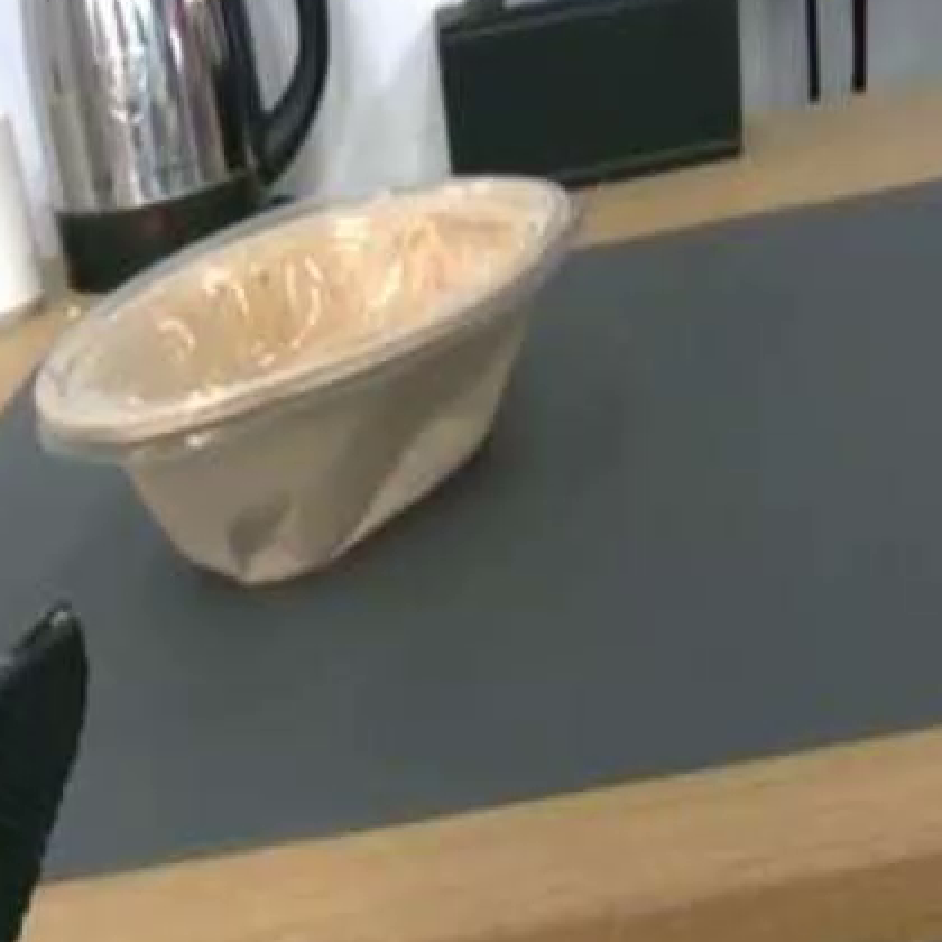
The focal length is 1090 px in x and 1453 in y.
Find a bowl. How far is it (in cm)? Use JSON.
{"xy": [294, 377], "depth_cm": 30.6}
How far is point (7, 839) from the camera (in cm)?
10.4
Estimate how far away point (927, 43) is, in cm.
281.3
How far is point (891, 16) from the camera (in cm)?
280.1
